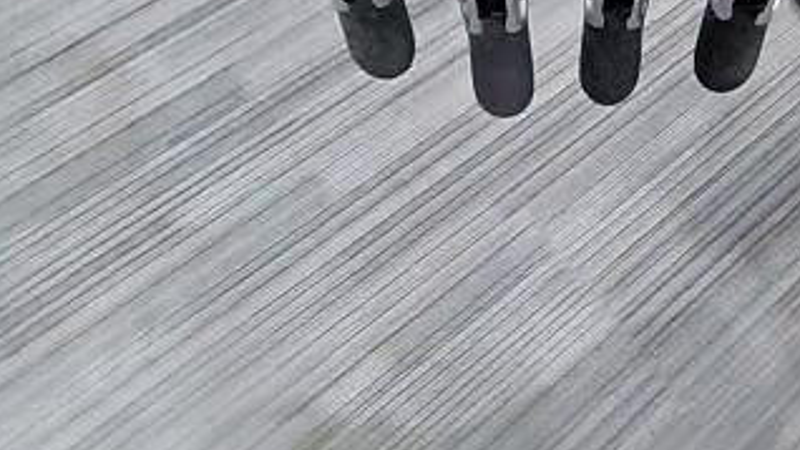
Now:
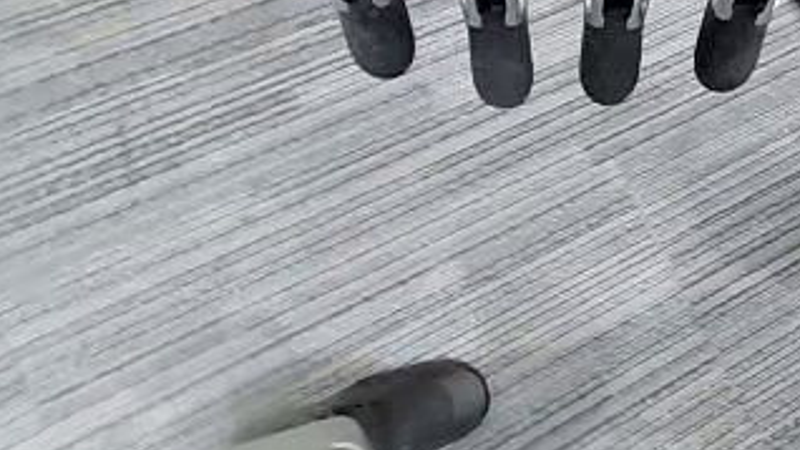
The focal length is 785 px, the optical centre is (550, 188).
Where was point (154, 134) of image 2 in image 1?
[29, 294]
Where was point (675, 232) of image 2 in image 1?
[599, 268]
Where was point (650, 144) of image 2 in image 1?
[555, 185]
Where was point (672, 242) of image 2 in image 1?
[599, 279]
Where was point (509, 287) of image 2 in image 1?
[442, 365]
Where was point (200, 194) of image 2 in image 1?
[90, 346]
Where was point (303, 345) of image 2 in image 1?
out of view
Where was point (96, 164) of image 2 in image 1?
out of view
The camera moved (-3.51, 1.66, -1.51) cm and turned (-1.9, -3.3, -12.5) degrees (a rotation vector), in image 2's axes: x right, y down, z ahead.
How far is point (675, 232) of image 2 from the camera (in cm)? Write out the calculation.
Match in image 1: (599, 268)
Lens distortion: small
Corrected for the turn = (599, 268) rotated by (1.9, 3.3, 12.5) degrees = (628, 256)
Disparity in x = 628 - 675 = -47 px
Pixels from centre = 628 - 550 = 78 px
Depth = (focal length * move right - pixels from centre * move ahead) / disparity = (785 * (-3.51) - 78 * (-1.51)) / (-47) = (-2755.35 - (-117.78)) / (-47) = -2637.57 / (-47) = 56.1 cm
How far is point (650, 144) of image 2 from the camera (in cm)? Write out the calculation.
Match in image 1: (555, 185)
Lens distortion: small
Corrected for the turn = (555, 185) rotated by (1.9, 3.3, 12.5) degrees = (603, 165)
Disparity in x = 603 - 650 = -47 px
Pixels from centre = 603 - 550 = 53 px
Depth = (focal length * move right - pixels from centre * move ahead) / disparity = (785 * (-3.51) - 53 * (-1.51)) / (-47) = (-2755.35 - (-80.03)) / (-47) = -2675.32 / (-47) = 56.9 cm
